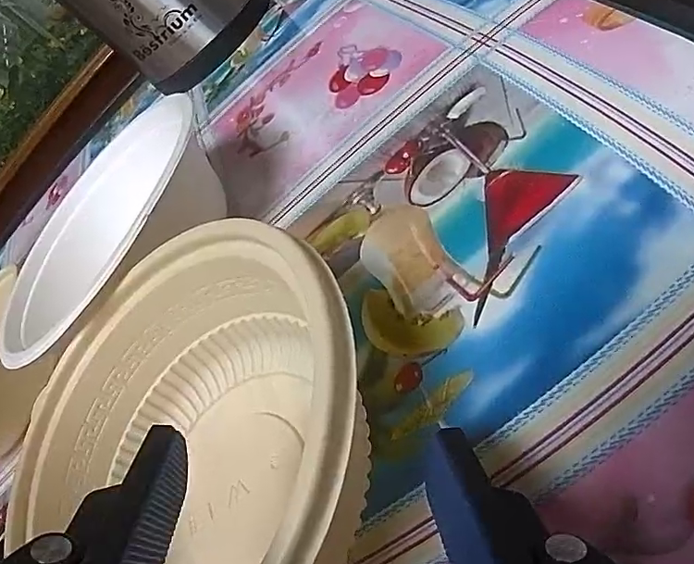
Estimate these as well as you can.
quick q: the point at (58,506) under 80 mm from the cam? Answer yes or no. No
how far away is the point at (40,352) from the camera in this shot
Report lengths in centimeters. Approx. 19.3 cm
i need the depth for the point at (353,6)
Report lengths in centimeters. Approx. 32.2 cm
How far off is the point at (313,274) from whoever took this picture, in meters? Approx. 0.141 m
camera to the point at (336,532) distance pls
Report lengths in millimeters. Approx. 111 mm
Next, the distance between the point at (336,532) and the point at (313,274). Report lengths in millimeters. Approx. 62 mm
